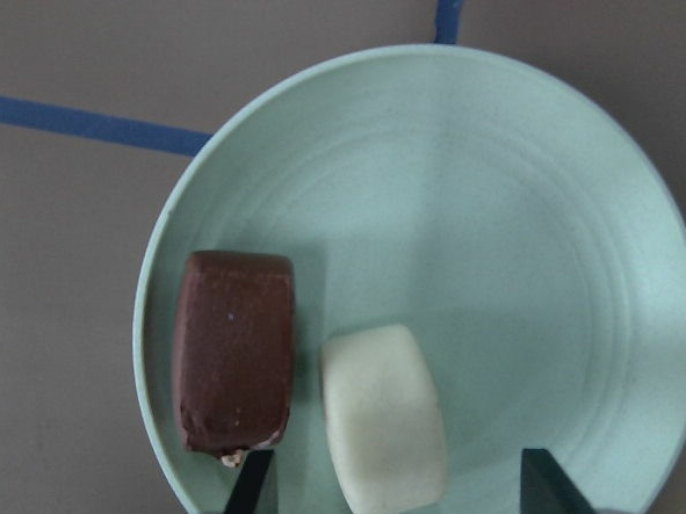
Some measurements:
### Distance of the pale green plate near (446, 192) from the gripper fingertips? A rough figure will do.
10 centimeters.

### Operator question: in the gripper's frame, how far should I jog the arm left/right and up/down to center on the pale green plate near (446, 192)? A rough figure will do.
2 centimeters right, then 9 centimeters up.

